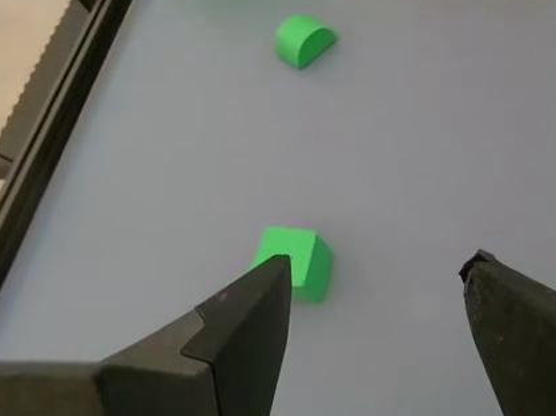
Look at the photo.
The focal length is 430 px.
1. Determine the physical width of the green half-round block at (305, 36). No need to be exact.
37 mm
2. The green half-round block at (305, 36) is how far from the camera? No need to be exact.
303 mm
